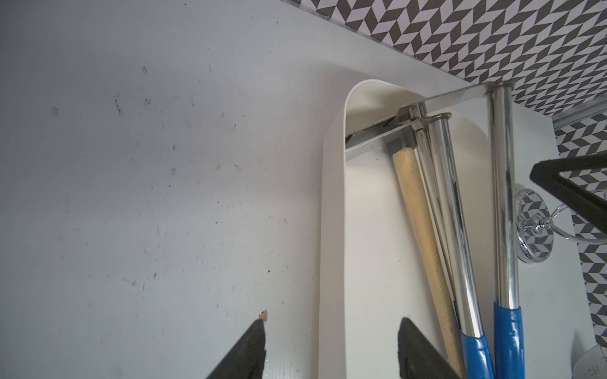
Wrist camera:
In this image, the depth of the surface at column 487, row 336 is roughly 25.8 centimetres.
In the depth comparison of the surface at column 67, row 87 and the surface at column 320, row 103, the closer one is the surface at column 67, row 87.
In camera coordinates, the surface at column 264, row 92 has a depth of 27.5 centimetres.
